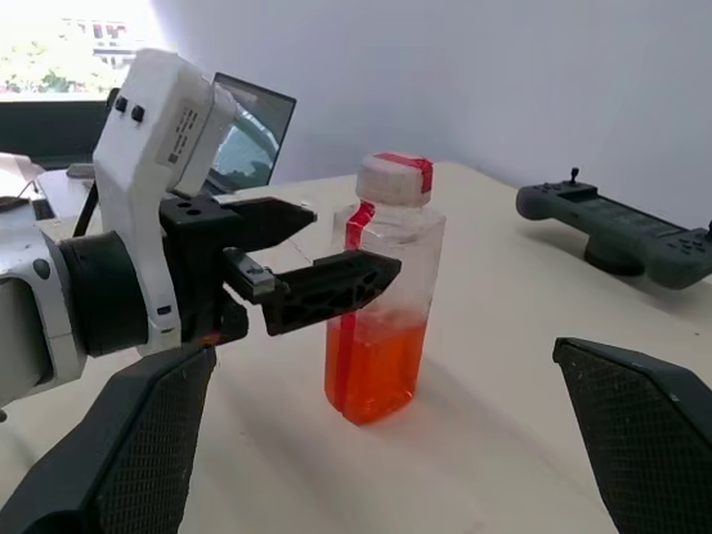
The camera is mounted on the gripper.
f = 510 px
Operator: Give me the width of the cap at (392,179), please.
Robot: 1.5 inches
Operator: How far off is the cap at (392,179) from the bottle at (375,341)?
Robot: 3.6 inches
